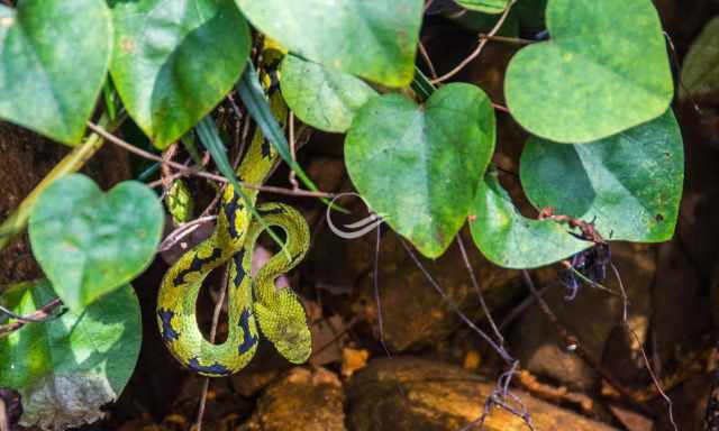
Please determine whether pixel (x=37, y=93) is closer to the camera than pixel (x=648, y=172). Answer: Yes.
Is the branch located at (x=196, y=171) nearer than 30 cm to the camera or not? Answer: No.
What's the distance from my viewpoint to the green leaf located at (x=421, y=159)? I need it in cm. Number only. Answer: 48.9
